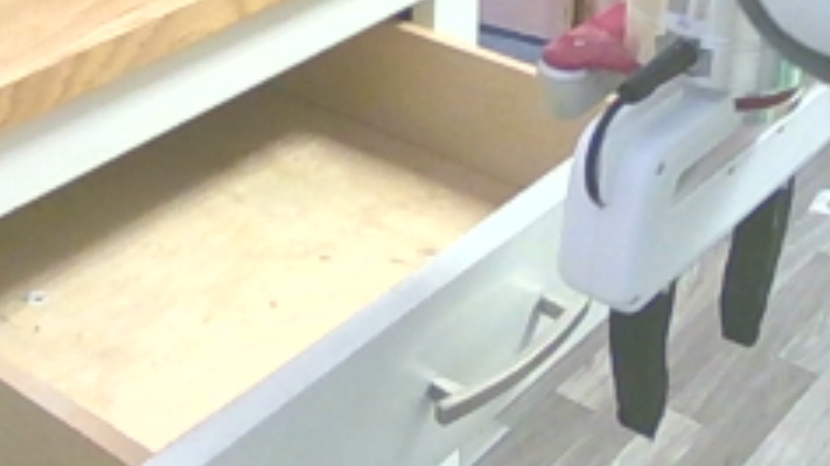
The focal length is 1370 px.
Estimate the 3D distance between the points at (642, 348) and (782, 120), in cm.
11.6
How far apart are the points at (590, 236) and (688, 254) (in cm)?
5.4
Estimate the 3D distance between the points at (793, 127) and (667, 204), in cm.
10.9
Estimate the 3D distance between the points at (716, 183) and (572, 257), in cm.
7.1
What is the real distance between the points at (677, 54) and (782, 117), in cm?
9.0
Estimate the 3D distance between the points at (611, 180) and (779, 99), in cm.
8.8
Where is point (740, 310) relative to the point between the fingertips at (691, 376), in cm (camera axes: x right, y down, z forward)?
2.8, -2.9, 1.6
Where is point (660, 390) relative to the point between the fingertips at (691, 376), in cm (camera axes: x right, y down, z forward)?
-2.8, -0.4, -5.3
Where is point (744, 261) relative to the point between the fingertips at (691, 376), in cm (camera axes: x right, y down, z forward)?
2.6, -5.4, 0.5
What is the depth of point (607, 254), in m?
0.529
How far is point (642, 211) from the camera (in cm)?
51.8
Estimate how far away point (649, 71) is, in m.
0.524
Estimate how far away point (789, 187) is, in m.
0.644
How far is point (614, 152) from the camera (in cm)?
51.7
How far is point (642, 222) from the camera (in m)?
0.520
